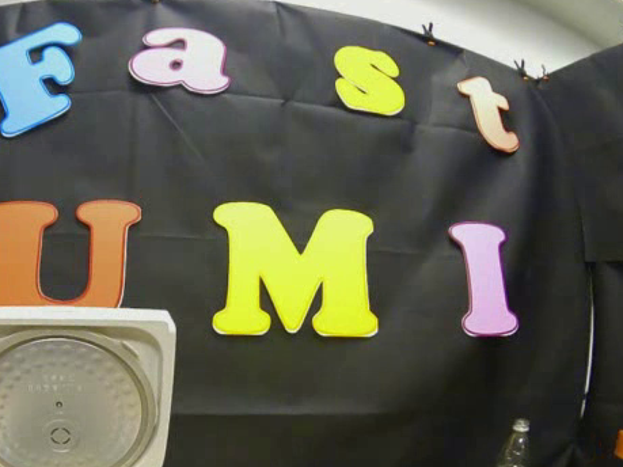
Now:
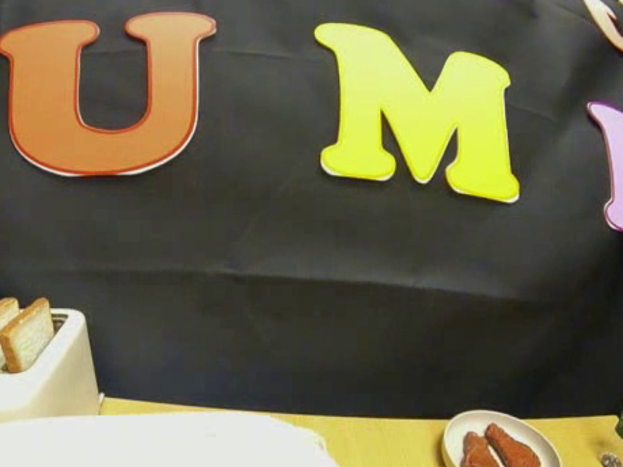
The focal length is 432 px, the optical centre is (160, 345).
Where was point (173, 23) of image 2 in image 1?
[110, 211]
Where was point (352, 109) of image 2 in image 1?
[237, 279]
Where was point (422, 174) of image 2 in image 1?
[292, 325]
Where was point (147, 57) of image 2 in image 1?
[90, 241]
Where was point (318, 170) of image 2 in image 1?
[210, 330]
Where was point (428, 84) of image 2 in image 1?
[299, 248]
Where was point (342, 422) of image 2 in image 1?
out of view
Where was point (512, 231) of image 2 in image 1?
[375, 356]
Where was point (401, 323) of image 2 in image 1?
[283, 442]
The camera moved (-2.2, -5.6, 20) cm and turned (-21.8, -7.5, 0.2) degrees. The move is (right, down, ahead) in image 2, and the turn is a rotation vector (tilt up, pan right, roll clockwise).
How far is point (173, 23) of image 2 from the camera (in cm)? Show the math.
Match in image 1: (110, 211)
Lens distortion: too large to triangulate
Estimated depth ~ 44.4 cm
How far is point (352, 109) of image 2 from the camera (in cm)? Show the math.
Match in image 1: (237, 279)
Lens distortion: too large to triangulate
Estimated depth ~ 47.7 cm
